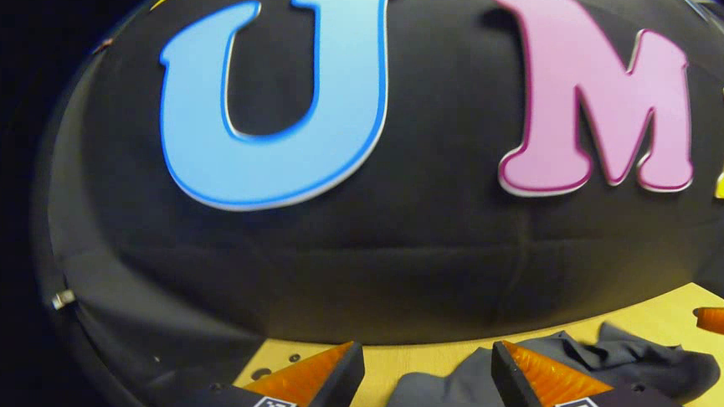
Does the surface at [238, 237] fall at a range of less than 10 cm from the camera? No
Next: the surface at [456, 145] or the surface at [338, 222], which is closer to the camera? surface at [456, 145]
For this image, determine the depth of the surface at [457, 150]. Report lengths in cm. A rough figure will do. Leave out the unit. 24
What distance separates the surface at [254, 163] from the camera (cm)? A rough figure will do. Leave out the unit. 28
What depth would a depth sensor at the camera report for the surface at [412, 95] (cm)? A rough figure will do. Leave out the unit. 24
